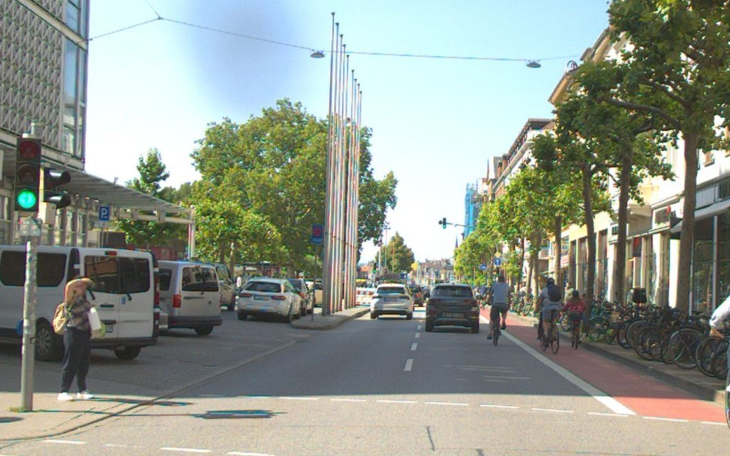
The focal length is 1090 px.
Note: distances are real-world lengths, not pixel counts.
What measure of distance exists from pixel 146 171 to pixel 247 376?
38122 mm

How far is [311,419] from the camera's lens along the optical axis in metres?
12.3

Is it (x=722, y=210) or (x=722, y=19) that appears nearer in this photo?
(x=722, y=19)

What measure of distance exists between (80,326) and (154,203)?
1266 inches

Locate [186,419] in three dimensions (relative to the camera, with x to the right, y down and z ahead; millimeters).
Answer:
(-2038, 2100, 12612)

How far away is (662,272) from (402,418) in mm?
36203

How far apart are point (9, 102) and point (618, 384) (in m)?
22.5

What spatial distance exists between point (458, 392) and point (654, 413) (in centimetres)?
298

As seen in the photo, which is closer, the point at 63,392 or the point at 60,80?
the point at 63,392

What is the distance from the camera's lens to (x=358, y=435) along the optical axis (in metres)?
11.1

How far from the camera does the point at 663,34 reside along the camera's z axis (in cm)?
1737

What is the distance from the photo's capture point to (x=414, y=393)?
1535 centimetres

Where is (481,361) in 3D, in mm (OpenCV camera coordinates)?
(2355, 2572, 21768)

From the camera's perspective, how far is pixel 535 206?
160 ft

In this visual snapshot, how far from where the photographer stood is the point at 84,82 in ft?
134

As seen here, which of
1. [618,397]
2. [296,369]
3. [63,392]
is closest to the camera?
[63,392]

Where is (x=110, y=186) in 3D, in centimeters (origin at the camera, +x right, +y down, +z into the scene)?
(-894, -138, 3933)

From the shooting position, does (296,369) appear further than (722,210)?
No

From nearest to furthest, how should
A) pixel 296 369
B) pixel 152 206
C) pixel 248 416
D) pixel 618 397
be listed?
pixel 248 416 → pixel 618 397 → pixel 296 369 → pixel 152 206

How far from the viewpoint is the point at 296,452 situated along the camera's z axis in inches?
392

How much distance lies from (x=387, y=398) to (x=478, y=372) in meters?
4.76

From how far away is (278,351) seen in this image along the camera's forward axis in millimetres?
24857

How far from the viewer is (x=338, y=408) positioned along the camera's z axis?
13.5m
